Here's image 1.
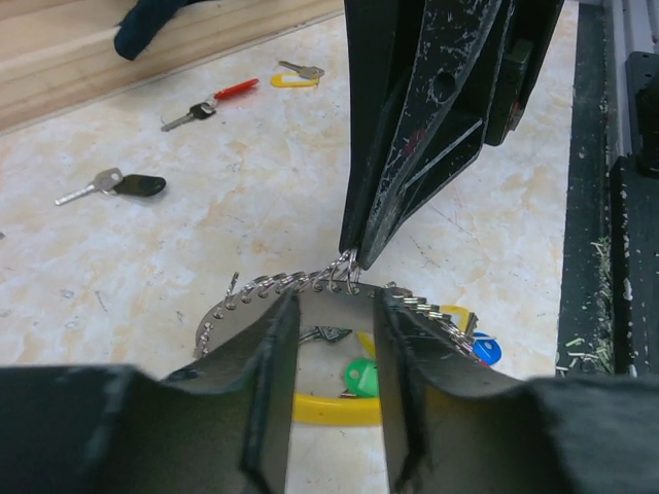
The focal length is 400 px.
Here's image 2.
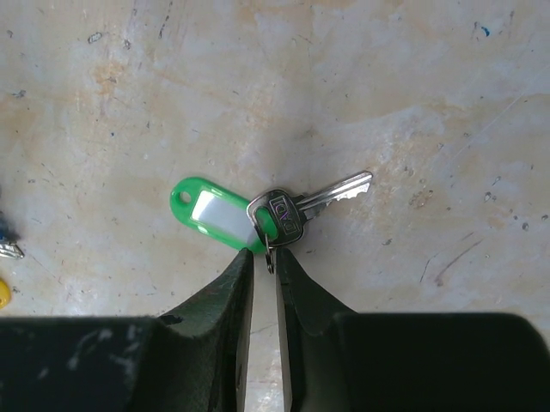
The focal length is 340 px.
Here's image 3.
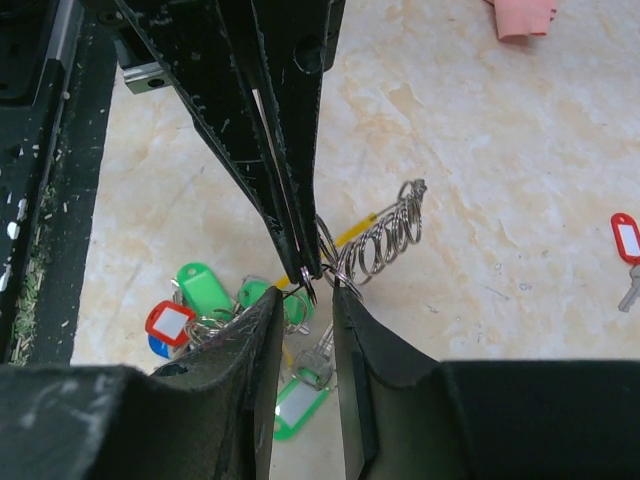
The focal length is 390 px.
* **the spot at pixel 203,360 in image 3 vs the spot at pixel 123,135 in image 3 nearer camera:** The spot at pixel 203,360 in image 3
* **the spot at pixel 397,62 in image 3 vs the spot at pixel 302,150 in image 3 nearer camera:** The spot at pixel 302,150 in image 3
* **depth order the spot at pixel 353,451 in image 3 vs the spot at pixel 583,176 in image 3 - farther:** The spot at pixel 583,176 in image 3
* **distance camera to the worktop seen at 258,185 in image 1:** 327 millimeters
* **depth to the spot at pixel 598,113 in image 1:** 415 millimeters
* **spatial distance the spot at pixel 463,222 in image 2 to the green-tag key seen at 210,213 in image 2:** 107 millimeters
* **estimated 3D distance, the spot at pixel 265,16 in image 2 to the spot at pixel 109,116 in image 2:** 74 millimeters
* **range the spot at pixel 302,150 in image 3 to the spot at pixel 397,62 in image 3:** 303 millimeters
